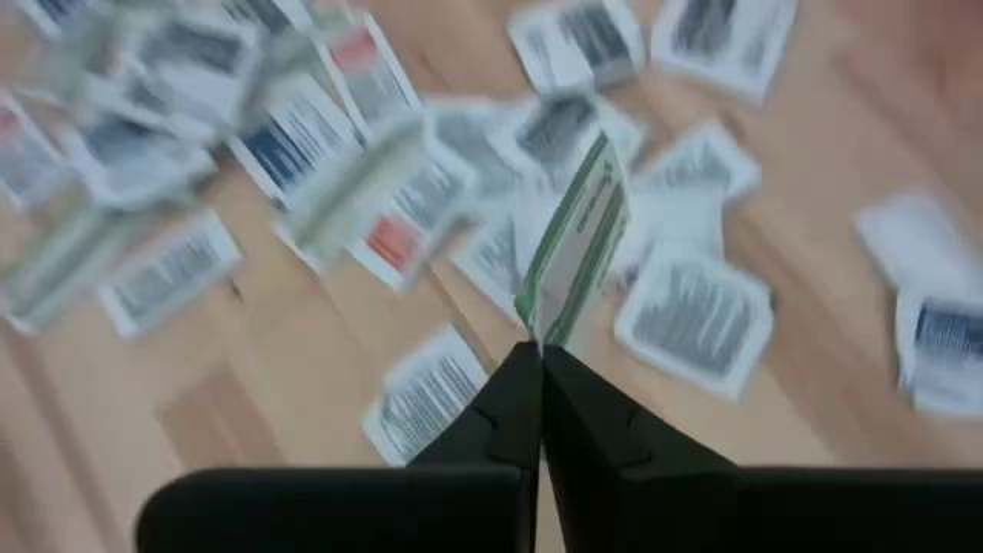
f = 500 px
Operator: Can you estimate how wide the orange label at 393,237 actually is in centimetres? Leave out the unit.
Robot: 2.2
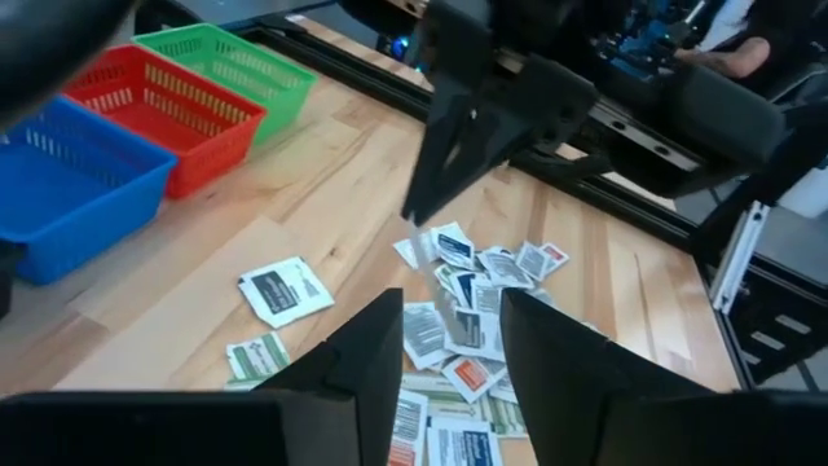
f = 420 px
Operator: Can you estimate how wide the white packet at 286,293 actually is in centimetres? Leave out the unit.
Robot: 5.4
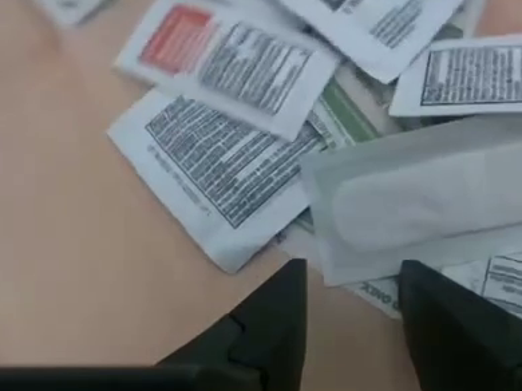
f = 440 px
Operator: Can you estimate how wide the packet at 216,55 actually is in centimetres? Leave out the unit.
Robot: 3.1
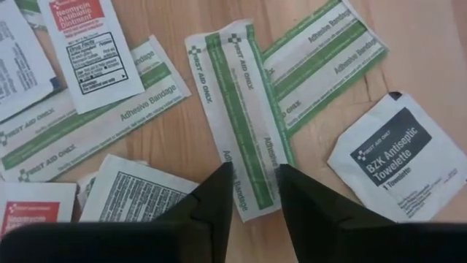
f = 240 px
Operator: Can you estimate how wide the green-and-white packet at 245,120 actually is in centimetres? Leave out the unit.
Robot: 3.4
